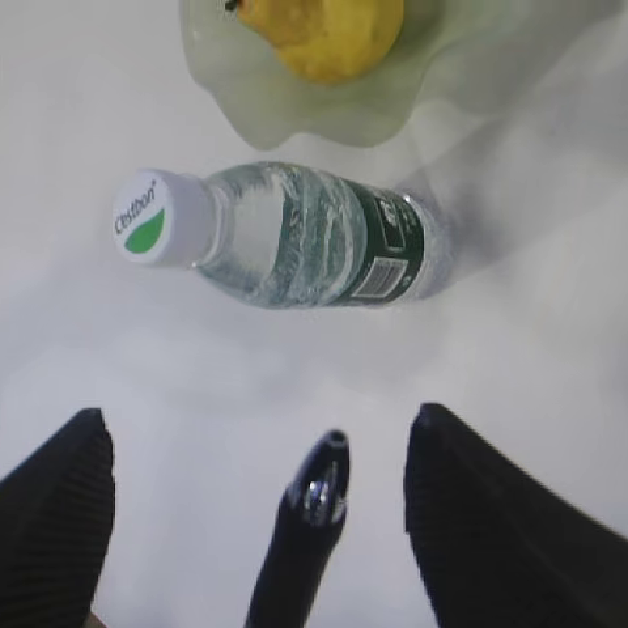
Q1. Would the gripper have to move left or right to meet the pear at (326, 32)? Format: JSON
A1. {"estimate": "right"}

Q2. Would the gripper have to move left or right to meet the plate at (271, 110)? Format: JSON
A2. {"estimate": "right"}

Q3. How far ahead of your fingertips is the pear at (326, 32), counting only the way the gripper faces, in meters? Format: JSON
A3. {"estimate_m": 0.231}

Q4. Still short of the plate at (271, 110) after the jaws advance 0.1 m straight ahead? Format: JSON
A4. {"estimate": true}

